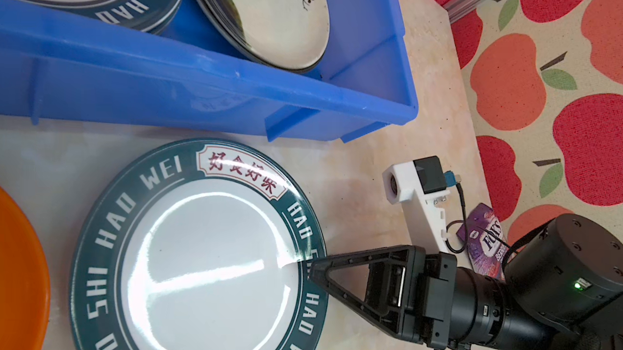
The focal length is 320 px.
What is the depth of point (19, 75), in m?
0.135
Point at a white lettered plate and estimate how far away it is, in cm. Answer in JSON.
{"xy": [197, 300], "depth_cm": 21.7}
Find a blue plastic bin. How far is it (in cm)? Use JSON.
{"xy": [184, 74], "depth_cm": 14.1}
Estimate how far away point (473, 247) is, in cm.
51.0
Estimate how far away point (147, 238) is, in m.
0.203
